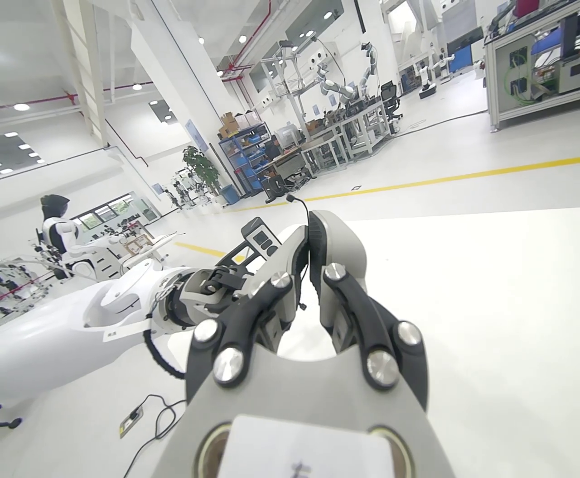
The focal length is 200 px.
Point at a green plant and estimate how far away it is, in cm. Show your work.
Pixel: (194, 158)
Endpoints: (186, 148), (219, 186)
Apparent size = sqrt((219 - 186)^2 + (186 - 148)^2) = 50 px
Real size: about 117.1 cm
Depth = focal length * real size / apparent size = 200 * 117.1 / 50 = 468.4 cm
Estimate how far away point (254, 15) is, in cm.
523.0
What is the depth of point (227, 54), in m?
5.791
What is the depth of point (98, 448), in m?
1.219
